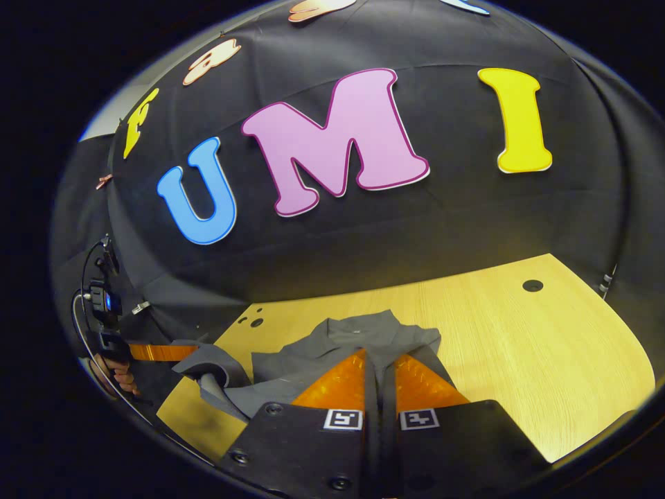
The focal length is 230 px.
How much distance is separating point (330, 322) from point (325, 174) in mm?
412

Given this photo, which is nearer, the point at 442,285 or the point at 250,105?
the point at 250,105

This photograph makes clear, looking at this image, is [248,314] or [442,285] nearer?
[442,285]

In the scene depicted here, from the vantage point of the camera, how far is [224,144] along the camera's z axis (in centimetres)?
45.4

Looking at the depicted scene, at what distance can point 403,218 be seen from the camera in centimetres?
47.3

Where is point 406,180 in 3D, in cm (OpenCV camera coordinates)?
(14.5, -16.1, 41.6)

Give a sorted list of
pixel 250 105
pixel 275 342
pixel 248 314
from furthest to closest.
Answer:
pixel 248 314 > pixel 275 342 > pixel 250 105

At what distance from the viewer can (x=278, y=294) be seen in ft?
2.387

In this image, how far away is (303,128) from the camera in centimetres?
39.7

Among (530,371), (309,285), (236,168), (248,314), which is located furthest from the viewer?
(248,314)

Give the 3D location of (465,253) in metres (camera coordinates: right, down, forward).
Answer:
(0.333, 0.009, 0.488)

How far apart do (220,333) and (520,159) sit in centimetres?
117.1

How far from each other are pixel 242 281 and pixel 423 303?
0.560 metres

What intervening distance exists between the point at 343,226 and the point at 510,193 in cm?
40.3

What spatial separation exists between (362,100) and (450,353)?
566 millimetres

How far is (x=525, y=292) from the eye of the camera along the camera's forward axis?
1.150ft

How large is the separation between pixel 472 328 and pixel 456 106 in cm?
50.6

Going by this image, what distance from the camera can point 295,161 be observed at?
44.5 cm

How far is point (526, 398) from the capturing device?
0.487 ft

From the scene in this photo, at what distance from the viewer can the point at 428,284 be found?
0.554 m

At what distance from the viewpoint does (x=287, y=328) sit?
24.16 inches

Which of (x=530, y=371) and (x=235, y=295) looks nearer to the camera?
(x=530, y=371)

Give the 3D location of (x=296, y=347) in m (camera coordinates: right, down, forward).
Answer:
(-0.097, 0.267, 0.494)
